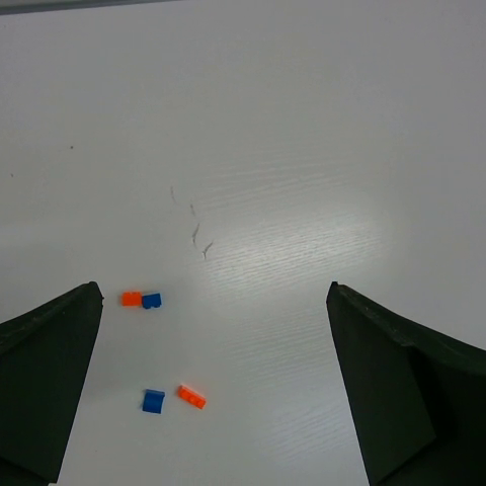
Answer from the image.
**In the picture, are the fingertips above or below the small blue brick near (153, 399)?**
above

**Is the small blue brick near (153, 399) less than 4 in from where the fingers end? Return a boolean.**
false

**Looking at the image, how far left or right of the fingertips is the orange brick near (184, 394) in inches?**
left: 1.2 in

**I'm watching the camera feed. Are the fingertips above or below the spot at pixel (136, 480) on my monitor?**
above

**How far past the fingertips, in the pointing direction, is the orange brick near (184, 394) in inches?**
1.4 in

